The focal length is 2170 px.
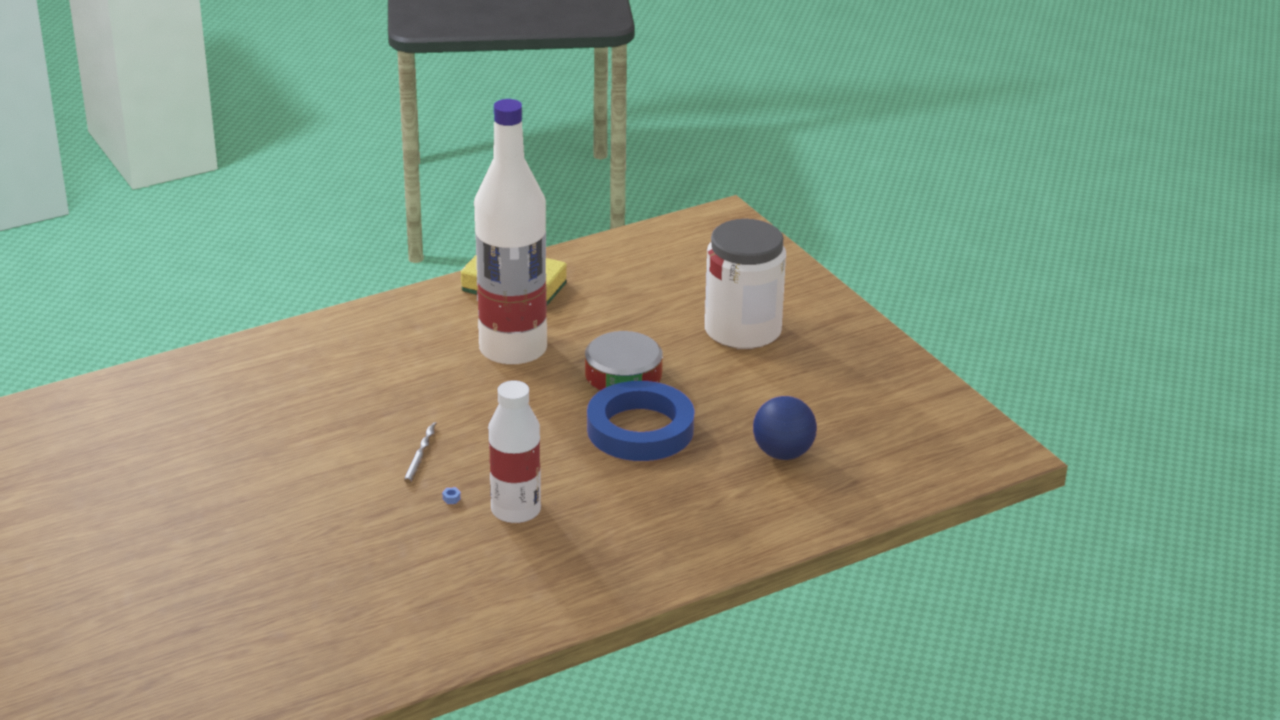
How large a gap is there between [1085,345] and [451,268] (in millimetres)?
1169

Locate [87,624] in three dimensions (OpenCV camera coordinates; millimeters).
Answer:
(-518, 248, 2029)

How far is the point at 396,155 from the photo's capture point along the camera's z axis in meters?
4.408

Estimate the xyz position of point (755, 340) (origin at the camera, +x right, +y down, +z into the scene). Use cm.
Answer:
(12.9, -2.2, 242.4)

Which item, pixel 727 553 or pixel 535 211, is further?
pixel 535 211

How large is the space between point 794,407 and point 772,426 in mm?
31

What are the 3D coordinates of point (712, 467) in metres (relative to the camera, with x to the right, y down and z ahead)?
(0.075, 0.112, 2.249)

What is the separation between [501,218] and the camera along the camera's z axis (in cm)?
230.2

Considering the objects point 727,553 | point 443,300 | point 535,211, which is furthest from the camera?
point 443,300

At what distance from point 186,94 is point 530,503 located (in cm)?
230.2

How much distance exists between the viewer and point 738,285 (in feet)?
7.819

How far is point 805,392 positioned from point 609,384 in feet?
0.705

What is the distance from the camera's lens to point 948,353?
3825 millimetres

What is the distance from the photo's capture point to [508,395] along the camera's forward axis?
82.65 inches

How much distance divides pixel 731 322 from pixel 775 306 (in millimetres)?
52

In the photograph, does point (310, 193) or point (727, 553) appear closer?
point (727, 553)

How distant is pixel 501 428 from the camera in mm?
2112

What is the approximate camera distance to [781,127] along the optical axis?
178.48 inches

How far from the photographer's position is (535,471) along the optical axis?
2146 mm

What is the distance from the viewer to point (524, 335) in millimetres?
2387

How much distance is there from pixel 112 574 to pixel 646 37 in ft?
9.832

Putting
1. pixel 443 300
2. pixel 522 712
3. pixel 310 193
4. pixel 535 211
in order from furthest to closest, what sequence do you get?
pixel 310 193, pixel 522 712, pixel 443 300, pixel 535 211
